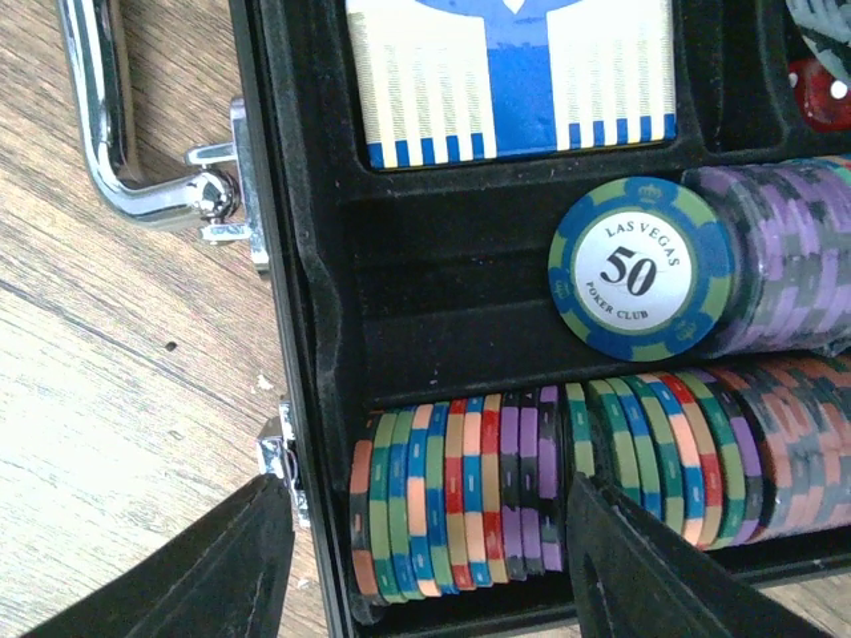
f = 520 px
Getting the fingertips onto the teal poker chip located at 642,259 requires moving 1.7 in right, 1.5 in up and 1.3 in forward.
